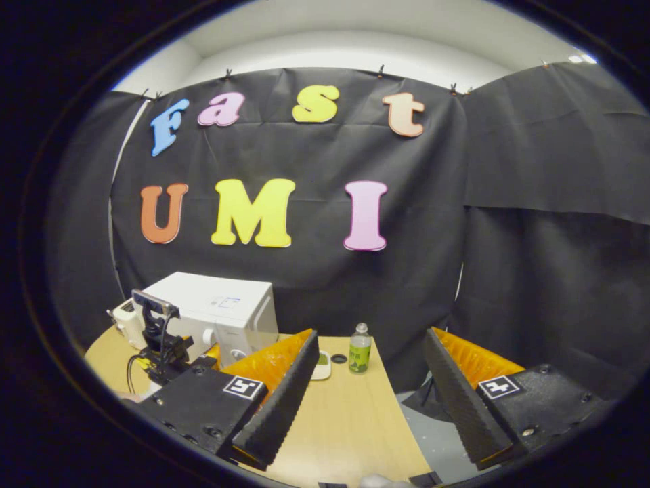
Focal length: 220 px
Estimate how far the surface at <495, 285> lies from the surface at <435, 141> in the physical scene. In mm, please. Tell me briefly. 757 millimetres
Tell me the distance between the camera and the surface at <465, 229>. In mm, please. Answer in a sentence. The surface at <465, 229> sits about 851 millimetres away.
Which is more close to camera, the surface at <399, 383> or the surface at <326, 238>? Tell me briefly. Going with the surface at <326, 238>.
Which would the camera see as farther away: the surface at <435, 141> or the surface at <514, 326>? Tell me briefly. The surface at <435, 141>, I'd say.
